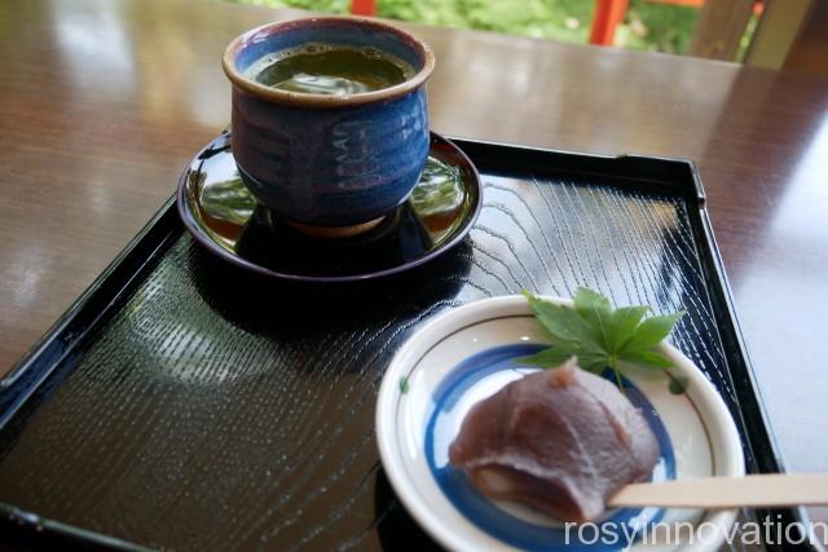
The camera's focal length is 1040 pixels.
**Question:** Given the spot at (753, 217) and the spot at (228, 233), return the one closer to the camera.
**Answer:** the spot at (228, 233)

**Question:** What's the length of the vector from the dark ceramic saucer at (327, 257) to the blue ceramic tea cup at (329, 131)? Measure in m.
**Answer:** about 0.060 m

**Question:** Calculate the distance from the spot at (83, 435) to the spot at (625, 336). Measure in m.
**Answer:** about 0.197 m

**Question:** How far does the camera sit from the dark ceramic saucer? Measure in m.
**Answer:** about 0.434 m

